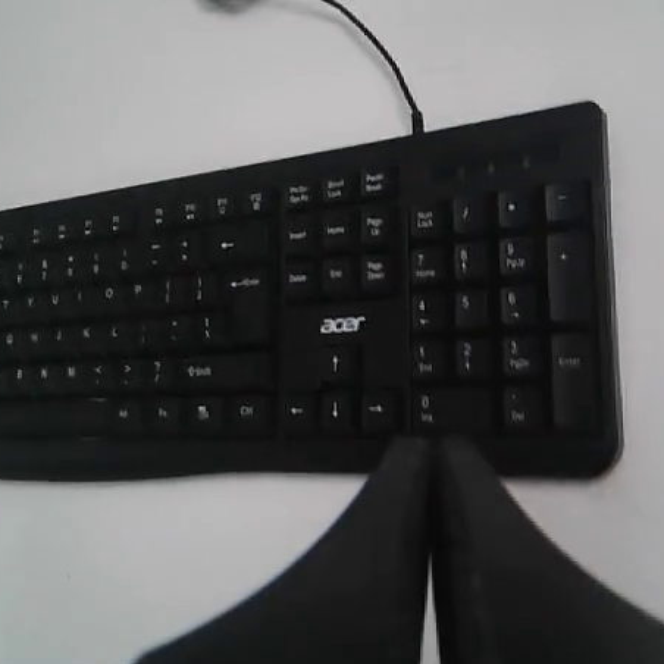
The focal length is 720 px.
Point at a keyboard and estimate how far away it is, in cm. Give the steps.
Position in the image: (279, 316)
Edges: (286, 161), (288, 471)
Span in the image = √((288 - 286)² + (471 - 161)²) = 310 px
Real span ≈ 14.2 cm
Distance from the camera = focal length · real span / span in the image = 720 · 14.2 / 310 = 33.0 cm
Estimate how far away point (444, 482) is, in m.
0.098
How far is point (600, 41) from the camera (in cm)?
30.8
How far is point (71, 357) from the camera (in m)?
0.377
